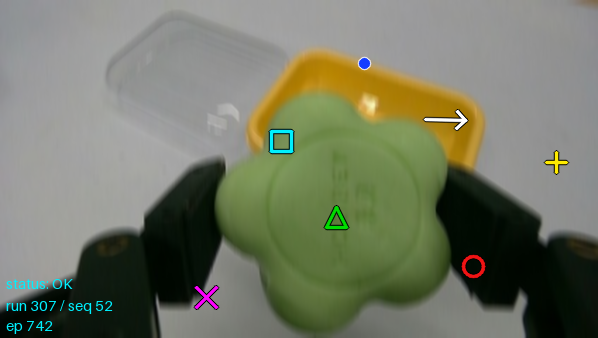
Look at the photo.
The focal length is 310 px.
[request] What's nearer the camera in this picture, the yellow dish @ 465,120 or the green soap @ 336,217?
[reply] the green soap
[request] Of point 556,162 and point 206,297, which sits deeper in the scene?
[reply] point 556,162
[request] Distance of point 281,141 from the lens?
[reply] 0.076 m
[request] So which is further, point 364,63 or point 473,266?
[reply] point 364,63
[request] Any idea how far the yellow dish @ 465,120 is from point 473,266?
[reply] 0.141 m
